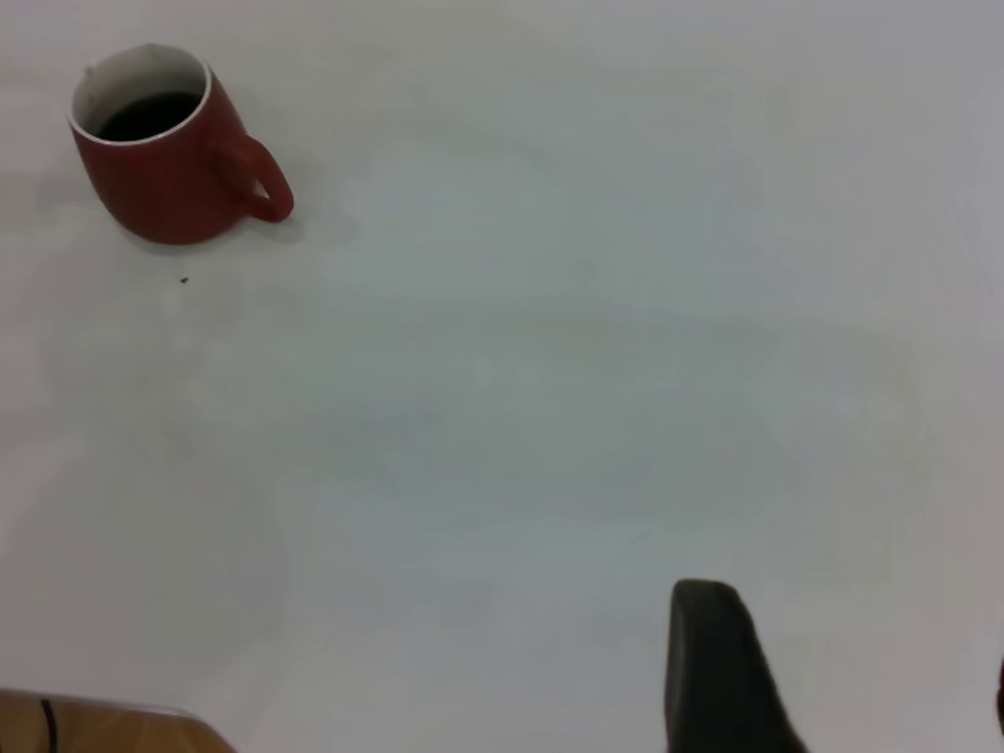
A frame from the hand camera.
How wide is the red cup, so I know how far to open the claw? Roughly is fine. roughly 8 cm
What's the depth of the red cup in this frame? Roughly is fine. roughly 47 cm
